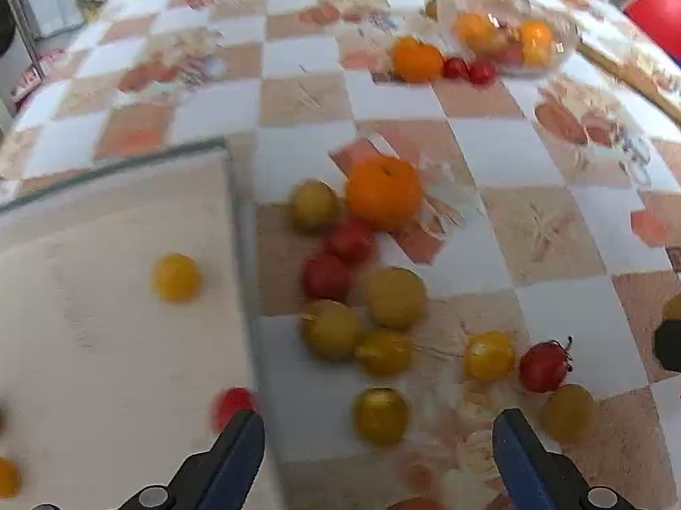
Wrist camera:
Prompt: Which edge of the photo, right or left, is the white tray @ column 72, row 373 farther from?
Response: Right

Prompt: After exchanging the two side halves of this picture, would the right half contain the yellow tomato @ column 176, row 276?
Response: Yes

Prompt: To shove the white tray @ column 72, row 373 toward the middle of the image, which side of it do you press on, right or left?
Response: Left

Prompt: To blur out the yellow tomato @ column 176, row 276 for privacy, which half of the image can stay sharp, left or right?
Response: Right

